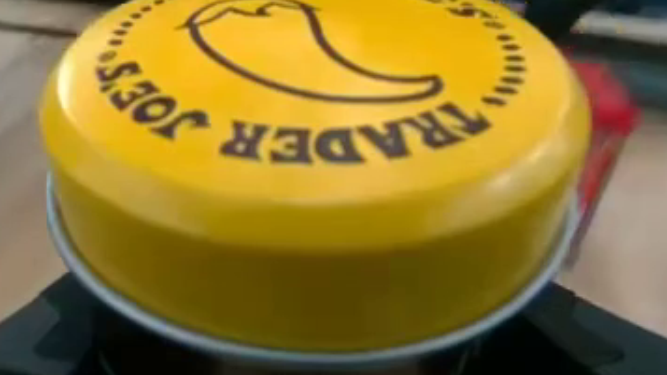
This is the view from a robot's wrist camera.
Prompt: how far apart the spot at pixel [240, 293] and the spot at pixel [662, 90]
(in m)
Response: 0.466

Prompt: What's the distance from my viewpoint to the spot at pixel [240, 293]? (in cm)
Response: 5.1

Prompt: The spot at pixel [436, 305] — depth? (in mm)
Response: 55

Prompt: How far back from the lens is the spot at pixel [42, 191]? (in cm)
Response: 29.8

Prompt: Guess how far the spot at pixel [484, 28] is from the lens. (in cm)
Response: 6.9

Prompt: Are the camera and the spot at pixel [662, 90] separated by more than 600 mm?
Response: no

